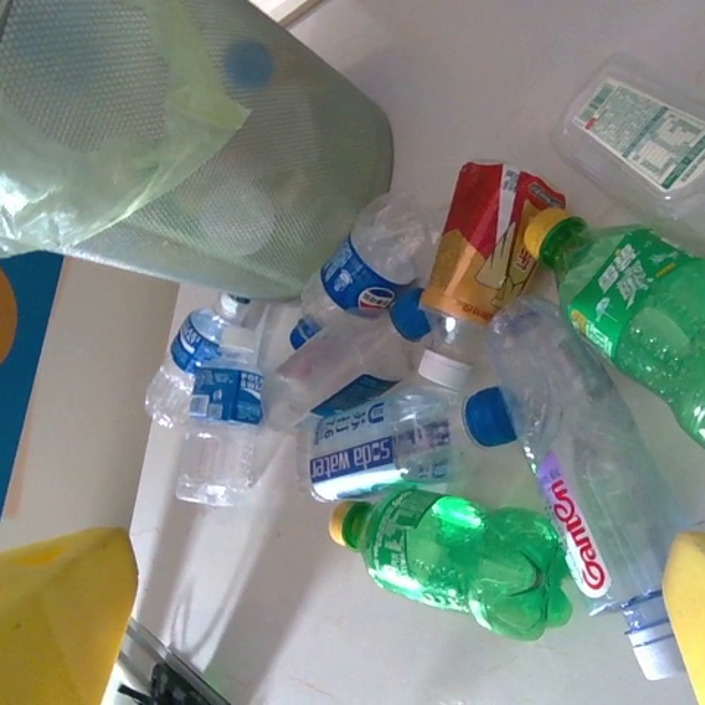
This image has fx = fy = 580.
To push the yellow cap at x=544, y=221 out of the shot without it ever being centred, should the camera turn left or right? left
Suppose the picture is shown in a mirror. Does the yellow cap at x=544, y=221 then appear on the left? yes
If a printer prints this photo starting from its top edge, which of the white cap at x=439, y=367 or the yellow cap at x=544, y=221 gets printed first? the yellow cap
